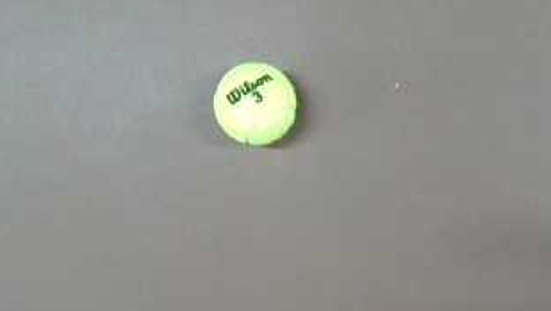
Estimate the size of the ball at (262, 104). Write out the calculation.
Real size ~ 6.7 cm
Edge pixels: (214, 104), (296, 104)
Apparent size = 296 - 214 = 82 px
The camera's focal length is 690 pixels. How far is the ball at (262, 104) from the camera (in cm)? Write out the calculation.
Distance from the camera = focal length * real size / apparent size = 690 * 6.7 / 82 = 56.4 cm
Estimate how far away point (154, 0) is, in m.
0.61
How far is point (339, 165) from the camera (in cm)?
62.4
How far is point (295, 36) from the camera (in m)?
0.61
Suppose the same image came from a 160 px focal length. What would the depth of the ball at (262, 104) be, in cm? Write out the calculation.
Distance from the camera = focal length * real size / apparent size = 160 * 6.7 / 82 = 13.1 cm
